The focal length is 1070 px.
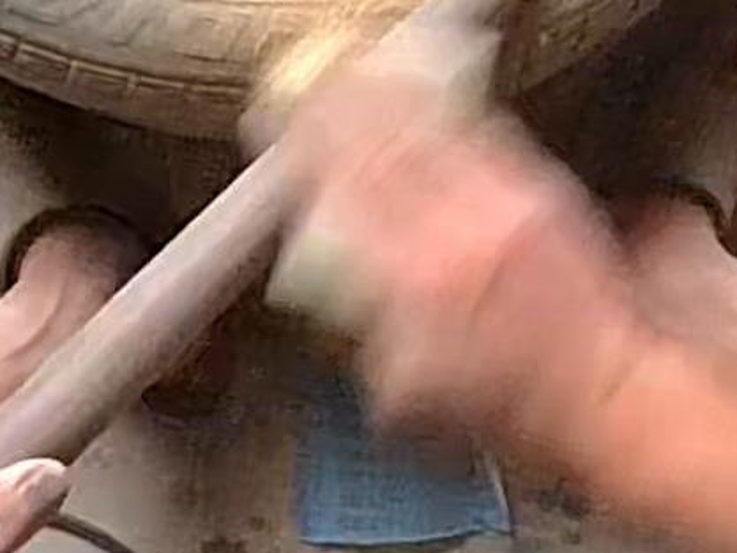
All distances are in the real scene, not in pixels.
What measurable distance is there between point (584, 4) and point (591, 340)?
17.8 cm

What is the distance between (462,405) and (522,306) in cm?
4.0

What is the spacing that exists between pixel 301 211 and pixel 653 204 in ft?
0.948

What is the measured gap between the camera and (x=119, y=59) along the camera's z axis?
46.1cm

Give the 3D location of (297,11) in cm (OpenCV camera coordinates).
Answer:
(-2.9, -11.4, 45.3)

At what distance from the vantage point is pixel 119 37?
456 mm

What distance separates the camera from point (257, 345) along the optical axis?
682 mm

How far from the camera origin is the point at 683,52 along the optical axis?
626 millimetres

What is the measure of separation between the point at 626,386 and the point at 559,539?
36.2 cm

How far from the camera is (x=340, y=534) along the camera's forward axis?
68.7 cm

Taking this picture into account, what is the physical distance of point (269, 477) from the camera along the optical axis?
690 mm

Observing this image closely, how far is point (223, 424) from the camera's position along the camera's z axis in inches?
27.05

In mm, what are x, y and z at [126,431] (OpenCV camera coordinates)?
(-146, 93, 680)

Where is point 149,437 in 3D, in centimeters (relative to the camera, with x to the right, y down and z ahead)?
(-13.2, 9.7, 68.3)

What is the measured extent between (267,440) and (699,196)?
30.6 centimetres

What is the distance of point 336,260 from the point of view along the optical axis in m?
0.362

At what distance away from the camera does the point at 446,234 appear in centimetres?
36.6
